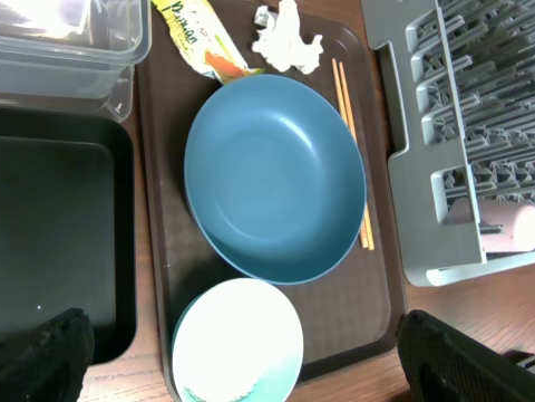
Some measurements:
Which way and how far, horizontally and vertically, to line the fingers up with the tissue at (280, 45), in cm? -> The gripper is lined up with the tissue at (280, 45) once it moves 3.8 cm right and 5.2 cm up.
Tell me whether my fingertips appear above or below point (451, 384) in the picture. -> In the picture, the fingertips are above point (451, 384).
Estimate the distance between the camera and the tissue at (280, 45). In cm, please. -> The distance from the camera to the tissue at (280, 45) comes out to 39.2 cm.
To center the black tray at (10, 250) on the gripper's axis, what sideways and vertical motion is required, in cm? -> The alignment correction needed for the black tray at (10, 250) in the tool frame is 17.8 cm left and 8.2 cm down.
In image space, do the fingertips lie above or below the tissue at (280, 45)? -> In the picture, the fingertips are below the tissue at (280, 45).
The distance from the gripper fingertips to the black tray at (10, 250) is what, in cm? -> The black tray at (10, 250) lies roughly 25.2 cm from the fingertips.
